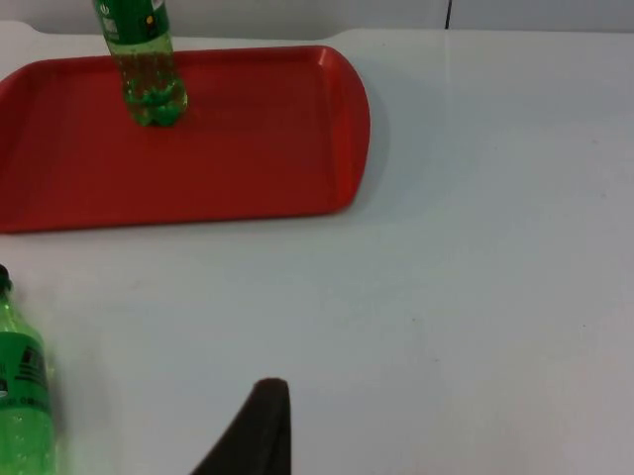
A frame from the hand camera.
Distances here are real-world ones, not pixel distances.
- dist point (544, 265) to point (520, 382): 11 centimetres.
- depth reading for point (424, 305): 47 centimetres.
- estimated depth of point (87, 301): 48 centimetres.
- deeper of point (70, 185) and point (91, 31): Point (91, 31).
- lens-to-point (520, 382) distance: 43 centimetres.
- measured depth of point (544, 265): 49 centimetres.
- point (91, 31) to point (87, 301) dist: 44 centimetres.
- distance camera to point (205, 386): 43 centimetres.
